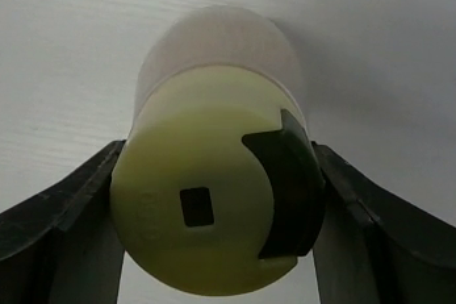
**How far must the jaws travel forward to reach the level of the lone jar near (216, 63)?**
10mm

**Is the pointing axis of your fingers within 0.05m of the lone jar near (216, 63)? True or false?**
true

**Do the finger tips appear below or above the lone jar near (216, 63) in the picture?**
below

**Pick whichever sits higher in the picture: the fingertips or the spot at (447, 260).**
the fingertips

